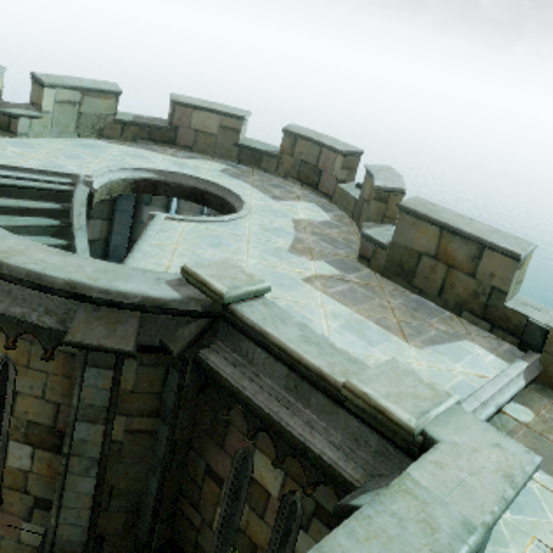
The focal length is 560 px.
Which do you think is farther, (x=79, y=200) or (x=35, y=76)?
(x=35, y=76)

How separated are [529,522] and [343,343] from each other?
2968 mm

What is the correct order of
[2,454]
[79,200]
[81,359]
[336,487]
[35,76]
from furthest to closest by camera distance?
[35,76] → [79,200] → [2,454] → [81,359] → [336,487]

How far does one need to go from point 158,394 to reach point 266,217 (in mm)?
4826

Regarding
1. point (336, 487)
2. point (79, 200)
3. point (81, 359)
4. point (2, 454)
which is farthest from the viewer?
point (79, 200)

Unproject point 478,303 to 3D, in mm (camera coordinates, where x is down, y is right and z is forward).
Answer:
(407, 3422, 9388)

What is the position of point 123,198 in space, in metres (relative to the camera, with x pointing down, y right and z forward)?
(-2.37, -4.40, 16.47)

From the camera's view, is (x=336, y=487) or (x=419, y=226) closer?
(x=336, y=487)

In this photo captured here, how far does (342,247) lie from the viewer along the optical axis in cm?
1164

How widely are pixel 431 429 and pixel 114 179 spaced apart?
31.1ft

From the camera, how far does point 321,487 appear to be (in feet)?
24.9

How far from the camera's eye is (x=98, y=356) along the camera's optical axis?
8199 millimetres

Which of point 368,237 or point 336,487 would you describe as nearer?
point 336,487

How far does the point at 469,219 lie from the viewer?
381 inches

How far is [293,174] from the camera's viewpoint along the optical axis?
15.7 m

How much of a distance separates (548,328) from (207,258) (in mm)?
5573

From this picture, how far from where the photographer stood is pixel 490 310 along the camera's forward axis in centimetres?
926

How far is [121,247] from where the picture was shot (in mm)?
17170

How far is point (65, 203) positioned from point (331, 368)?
7.39m

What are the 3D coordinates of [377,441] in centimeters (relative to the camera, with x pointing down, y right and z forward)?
(183, 118, 674)

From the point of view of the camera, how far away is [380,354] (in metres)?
7.93

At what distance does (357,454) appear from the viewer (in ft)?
22.7

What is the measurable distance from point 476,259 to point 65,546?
25.7 ft
